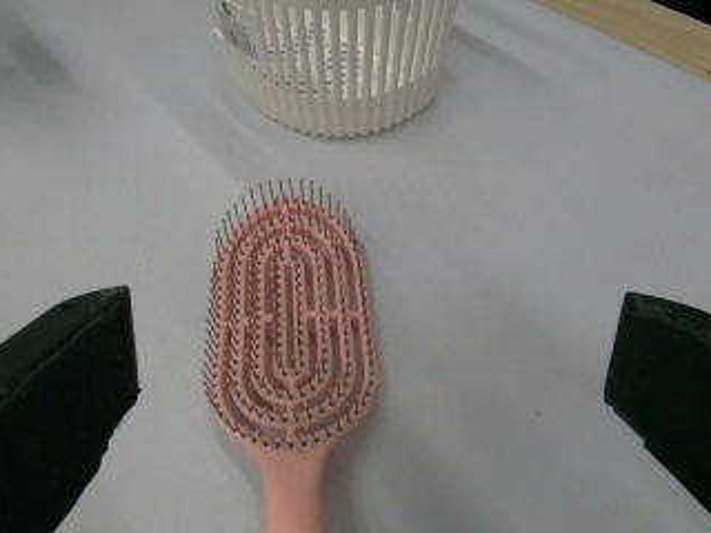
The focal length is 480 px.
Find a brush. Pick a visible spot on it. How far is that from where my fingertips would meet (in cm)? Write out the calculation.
Where the fingertips would meet: at (359, 294), depth: about 11.2 cm
Brush: at (292, 323), depth: about 21.4 cm
Forward = object depth - fingertip depth = 21.4 - 11.2 = 10.2 cm
Right of the fingertips: about -2.2 cm
Down from the fingertips: about 1.9 cm
Total distance = sqrt(forward^2 + right^2 + down^2) = sqrt(10.2^2 + (-2.2)^2 + 1.9^2) = 10.6 cm
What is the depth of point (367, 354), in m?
0.21
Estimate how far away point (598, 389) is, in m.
0.20
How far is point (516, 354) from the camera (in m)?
0.21
